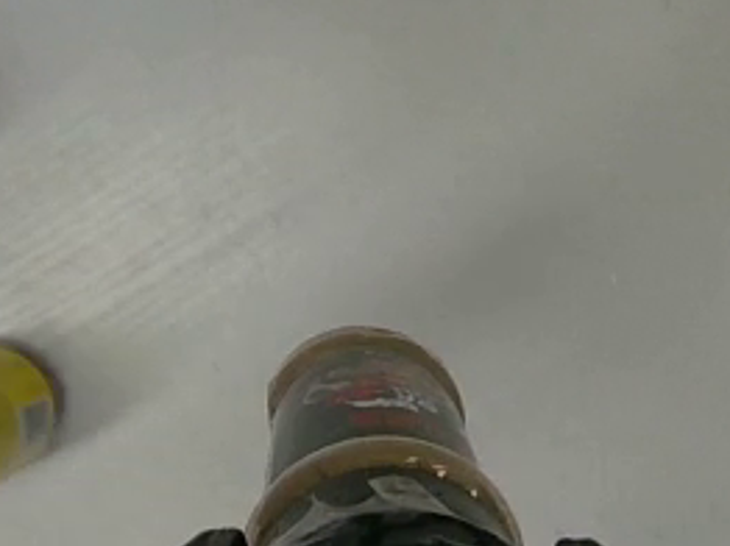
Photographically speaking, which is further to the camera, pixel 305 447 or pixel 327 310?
pixel 327 310

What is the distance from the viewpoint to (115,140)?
1.240ft

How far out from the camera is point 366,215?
0.383m

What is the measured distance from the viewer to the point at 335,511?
130 millimetres

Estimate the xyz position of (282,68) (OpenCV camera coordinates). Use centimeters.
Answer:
(-2.7, -6.7, 38.0)

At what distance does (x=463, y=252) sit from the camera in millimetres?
385

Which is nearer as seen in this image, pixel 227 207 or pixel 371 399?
pixel 371 399

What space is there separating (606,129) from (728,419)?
0.115 metres

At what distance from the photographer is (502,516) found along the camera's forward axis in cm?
14.1

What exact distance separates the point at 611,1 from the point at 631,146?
0.049m

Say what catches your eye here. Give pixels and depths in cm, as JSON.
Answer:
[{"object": "short dark black-capped jar", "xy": [371, 430], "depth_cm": 15.6}]

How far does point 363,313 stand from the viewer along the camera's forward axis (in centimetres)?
38.4

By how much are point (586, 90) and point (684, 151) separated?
0.041 m

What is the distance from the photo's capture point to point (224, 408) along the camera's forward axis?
0.383 metres

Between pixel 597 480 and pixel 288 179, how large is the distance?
155mm

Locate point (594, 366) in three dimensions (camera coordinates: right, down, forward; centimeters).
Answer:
(8.3, 3.4, 38.9)

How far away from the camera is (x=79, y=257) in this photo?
14.89 inches

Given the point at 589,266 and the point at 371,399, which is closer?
the point at 371,399
